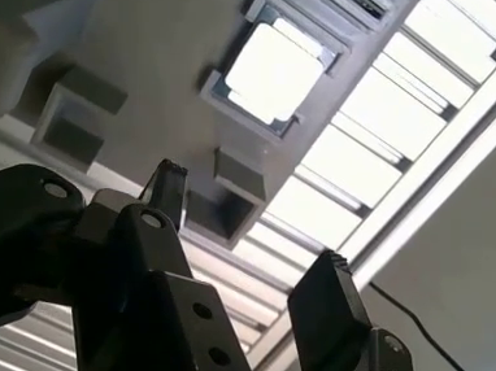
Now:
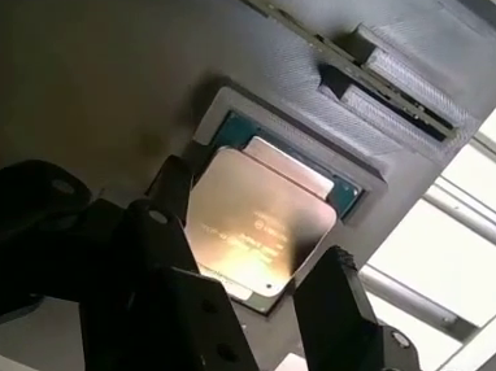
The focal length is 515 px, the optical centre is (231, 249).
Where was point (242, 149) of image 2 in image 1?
[271, 25]
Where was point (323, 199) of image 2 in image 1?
[316, 58]
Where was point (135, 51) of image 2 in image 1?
out of view
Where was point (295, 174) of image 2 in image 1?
[301, 42]
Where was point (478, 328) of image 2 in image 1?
[411, 163]
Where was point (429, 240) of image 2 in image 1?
[379, 97]
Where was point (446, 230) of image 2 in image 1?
[389, 90]
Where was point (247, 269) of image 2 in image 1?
[271, 100]
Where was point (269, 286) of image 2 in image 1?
[283, 112]
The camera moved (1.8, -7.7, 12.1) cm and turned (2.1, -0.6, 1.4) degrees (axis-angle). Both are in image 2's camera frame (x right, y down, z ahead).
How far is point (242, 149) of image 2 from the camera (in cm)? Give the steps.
Match in image 1: (271, 25)
Lens distortion: small
With the camera's turn undone = (271, 25) rotated by (-2.1, 0.6, -1.4) degrees = (271, 46)
Parallax in y = 46 - 149 = -103 px
Pixels from centre = 46 - 249 = -203 px
Depth = (focal length * move down - pixels from centre * move ahead) / parallax = (515 * (-7.7) - (-203) * 12.1) / (-103) = (-3965.5 - (-2456.3)) / (-103) = -1509.2 / (-103) = 14.7 cm
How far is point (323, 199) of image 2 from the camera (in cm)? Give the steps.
Match in image 1: (316, 58)
Lens distortion: small
With the camera's turn undone = (316, 58) rotated by (-2.1, 0.6, -1.4) degrees = (316, 77)
Parallax in y = 77 - 199 = -122 px
Pixels from centre = 77 - 249 = -172 px
Depth = (focal length * move down - pixels from centre * move ahead) / parallax = (515 * (-7.7) - (-172) * 12.1) / (-122) = (-3965.5 - (-2081.2)) / (-122) = -1884.3 / (-122) = 15.4 cm
